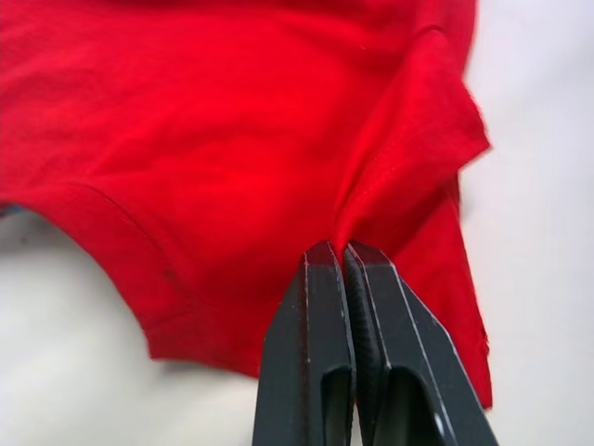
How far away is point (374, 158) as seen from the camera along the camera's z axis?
0.355ft

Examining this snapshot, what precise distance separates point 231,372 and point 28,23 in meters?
0.204

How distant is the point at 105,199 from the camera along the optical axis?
12.1 centimetres

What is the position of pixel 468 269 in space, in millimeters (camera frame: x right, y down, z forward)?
(57, 16, 121)

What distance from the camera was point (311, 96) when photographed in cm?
16.6

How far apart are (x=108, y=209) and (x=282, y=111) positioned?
82 millimetres

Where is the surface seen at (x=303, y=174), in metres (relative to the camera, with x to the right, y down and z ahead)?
(0.003, -0.019, 0.143)

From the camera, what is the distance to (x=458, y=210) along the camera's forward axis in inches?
5.44

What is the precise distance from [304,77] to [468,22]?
0.305 ft

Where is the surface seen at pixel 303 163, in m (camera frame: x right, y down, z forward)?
(0.002, -0.023, 0.146)

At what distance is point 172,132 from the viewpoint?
0.152 metres

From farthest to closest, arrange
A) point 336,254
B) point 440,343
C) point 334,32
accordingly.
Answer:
point 334,32
point 336,254
point 440,343

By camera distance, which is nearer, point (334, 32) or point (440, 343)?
point (440, 343)

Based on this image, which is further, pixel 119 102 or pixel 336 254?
pixel 119 102

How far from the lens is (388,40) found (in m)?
0.174

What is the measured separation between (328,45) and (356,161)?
0.091m

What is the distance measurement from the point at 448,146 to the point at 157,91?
0.128 m

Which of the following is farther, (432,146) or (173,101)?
(173,101)

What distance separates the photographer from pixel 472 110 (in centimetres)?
12.1

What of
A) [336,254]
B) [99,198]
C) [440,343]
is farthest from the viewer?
[99,198]

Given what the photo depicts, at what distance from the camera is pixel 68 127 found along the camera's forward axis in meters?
0.157

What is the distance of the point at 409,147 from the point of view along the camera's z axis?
0.345 feet

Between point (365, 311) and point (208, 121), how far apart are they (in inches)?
4.65
